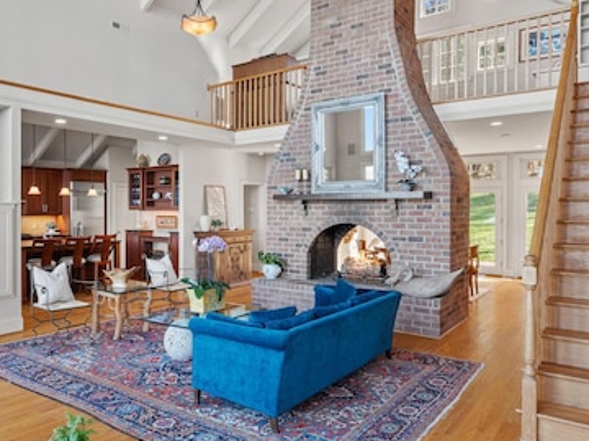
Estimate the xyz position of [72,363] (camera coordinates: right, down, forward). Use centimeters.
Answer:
(-198, 128, 407)

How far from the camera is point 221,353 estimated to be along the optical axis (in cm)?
312

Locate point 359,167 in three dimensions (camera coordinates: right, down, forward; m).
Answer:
(0.75, -0.66, 6.17)

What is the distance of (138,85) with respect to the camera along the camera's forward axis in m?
7.86

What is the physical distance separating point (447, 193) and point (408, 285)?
3.56 ft

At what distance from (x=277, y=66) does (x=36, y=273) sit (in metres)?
5.84

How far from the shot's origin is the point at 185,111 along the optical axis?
347 inches

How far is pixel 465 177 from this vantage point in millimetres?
6301

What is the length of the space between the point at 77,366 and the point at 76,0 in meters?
5.61

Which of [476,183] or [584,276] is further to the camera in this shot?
[476,183]

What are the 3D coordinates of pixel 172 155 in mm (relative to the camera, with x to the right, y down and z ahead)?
(-2330, -1228, 8895)

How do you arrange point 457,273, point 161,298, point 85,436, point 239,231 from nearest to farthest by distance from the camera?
1. point 85,436
2. point 457,273
3. point 161,298
4. point 239,231

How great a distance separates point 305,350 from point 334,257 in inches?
157

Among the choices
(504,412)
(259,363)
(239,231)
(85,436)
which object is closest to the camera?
(85,436)

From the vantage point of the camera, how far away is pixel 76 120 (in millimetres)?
5885

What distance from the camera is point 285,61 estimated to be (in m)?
8.82

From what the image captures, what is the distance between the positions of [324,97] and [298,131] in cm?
56

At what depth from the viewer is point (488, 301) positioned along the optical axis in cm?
767

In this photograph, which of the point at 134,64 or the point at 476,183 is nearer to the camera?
the point at 134,64

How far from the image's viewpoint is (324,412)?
3395mm

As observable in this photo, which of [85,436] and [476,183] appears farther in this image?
[476,183]

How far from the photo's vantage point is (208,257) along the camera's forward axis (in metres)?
8.44

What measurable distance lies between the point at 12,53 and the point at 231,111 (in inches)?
158
